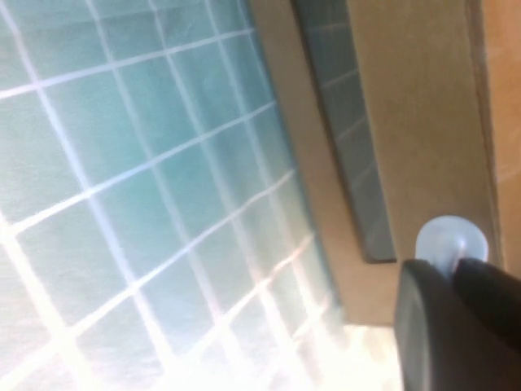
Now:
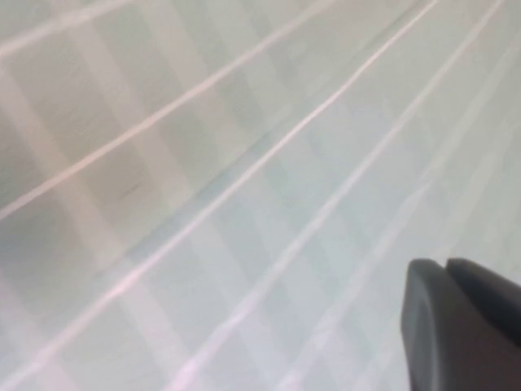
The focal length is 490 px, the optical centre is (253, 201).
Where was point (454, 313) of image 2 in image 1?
on the gripper
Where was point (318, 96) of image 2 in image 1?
out of view
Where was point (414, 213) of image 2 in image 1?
out of view
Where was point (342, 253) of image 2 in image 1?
out of view
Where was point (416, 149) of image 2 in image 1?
out of view
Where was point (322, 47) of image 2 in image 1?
out of view
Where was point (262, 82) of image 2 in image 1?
out of view
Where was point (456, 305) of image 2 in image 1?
on the gripper
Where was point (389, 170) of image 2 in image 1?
out of view
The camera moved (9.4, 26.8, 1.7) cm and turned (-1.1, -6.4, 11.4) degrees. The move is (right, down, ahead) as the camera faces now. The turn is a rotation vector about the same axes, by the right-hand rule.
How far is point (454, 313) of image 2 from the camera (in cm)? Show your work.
Same point in image 1: it moves with the camera, so can't triangulate
Estimated depth: about 8.4 cm
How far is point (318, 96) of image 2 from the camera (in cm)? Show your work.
Same point in image 1: out of view, so can't triangulate
Estimated depth: about 30.1 cm
